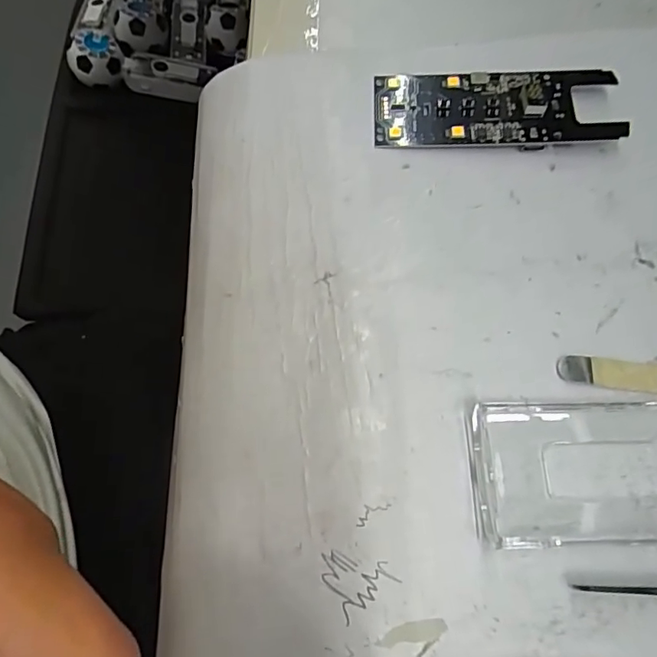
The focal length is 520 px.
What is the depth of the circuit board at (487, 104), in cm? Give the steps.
Endpoints: (374, 130), (630, 123)
Actual span ≈ 10.8 cm
Span in pixels = √((630 − 374)² + (130 − 123)²) = 256 px
Distance from the camera = focal length × actual span / span in pixels = 520 × 10.8 / 256 = 21.9 cm
